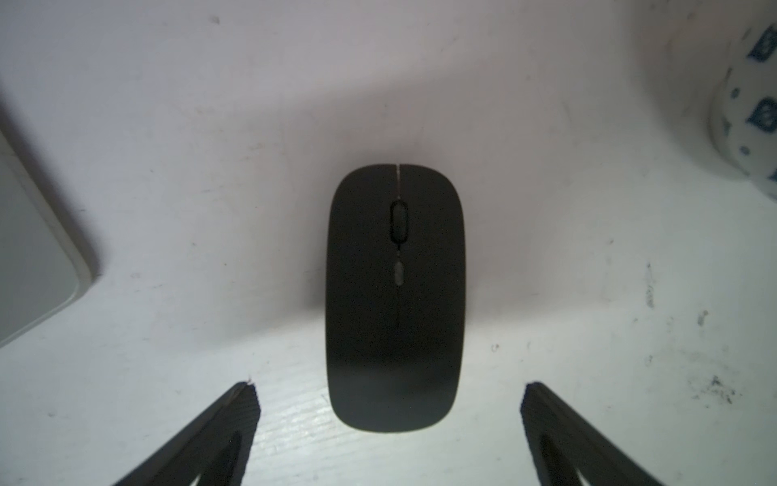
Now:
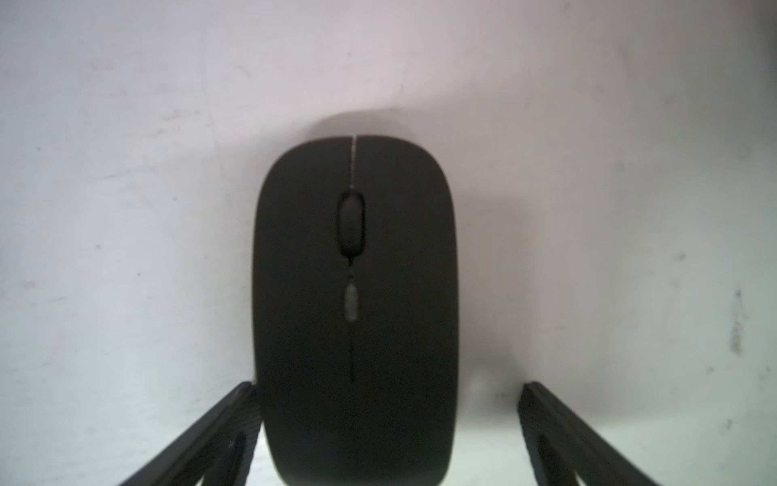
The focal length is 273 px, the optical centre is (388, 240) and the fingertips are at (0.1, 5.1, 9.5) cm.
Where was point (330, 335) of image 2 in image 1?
[383, 296]
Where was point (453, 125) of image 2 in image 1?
[456, 155]
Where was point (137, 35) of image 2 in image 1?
[232, 92]
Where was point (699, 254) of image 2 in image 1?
[622, 239]
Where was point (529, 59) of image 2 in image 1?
[505, 111]
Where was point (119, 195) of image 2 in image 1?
[213, 205]
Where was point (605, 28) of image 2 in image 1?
[552, 92]
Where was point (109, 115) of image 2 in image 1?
[208, 146]
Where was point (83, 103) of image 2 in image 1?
[188, 138]
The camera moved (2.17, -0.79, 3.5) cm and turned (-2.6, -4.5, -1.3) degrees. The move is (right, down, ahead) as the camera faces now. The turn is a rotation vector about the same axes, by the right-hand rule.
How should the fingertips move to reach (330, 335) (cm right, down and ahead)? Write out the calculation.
In image 1: (383, 296)
Lens distortion: small
Corrected for the turn = (383, 296) rotated by (2.6, 4.5, 1.3) degrees = (403, 283)
Disparity in x = 403 - 330 = 73 px
Pixels from centre = 403 - 388 = 15 px
Depth = (focal length * move right - pixels from centre * move ahead) / disparity = (273 * 2.17 - 15 * 3.5) / 73 = (592.41 - 52.5) / 73 = 539.91 / 73 = 7.4 cm
Right of the camera ≈ -1.6 cm
Down from the camera ≈ 2.4 cm
Offset = (right, down, depth) - fingertips = (-1.6, 2.4, 7.4) - (0.1, 5.1, 9.5) = (-1.7, -2.7, -2.1) cm
Between the fingers? no
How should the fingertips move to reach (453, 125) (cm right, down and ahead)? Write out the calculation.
In image 1: (456, 155)
Lens distortion: small
Corrected for the turn = (456, 155) rotated by (2.6, 4.5, 1.3) degrees = (483, 141)
Disparity in x = 483 - 453 = 30 px
Pixels from centre = 483 - 388 = 95 px
Depth = (focal length * move right - pixels from centre * move ahead) / disparity = (273 * 2.17 - 95 * 3.5) / 30 = (592.41 - 332.5) / 30 = 259.91 / 30 = 8.7 cm
Right of the camera ≈ 2.0 cm
Down from the camera ≈ -3.4 cm
Offset = (right, down, depth) - fingertips = (2.0, -3.4, 8.7) - (0.1, 5.1, 9.5) = (1.9, -8.5, -0.8) cm
Between the fingers? no
